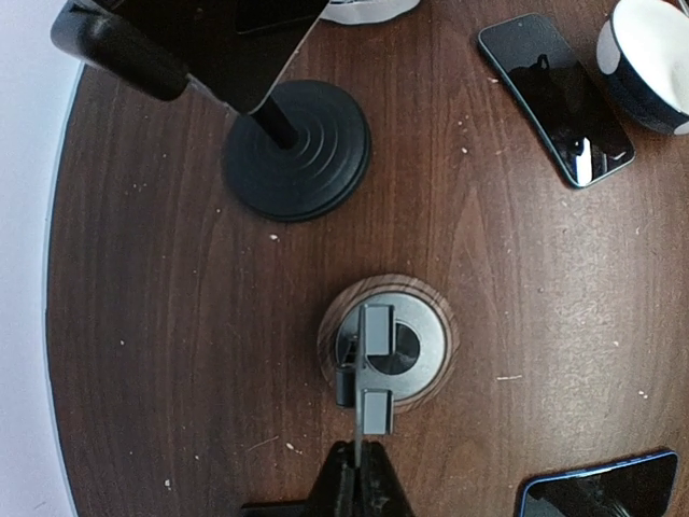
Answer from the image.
Question: Suppose the phone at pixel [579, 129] gets bumped rightward in the photo. Does that move it toward the centre?
Answer: no

Question: If the robot shifts sideways to the camera's left, does it go toward or away from the phone?
Answer: away from

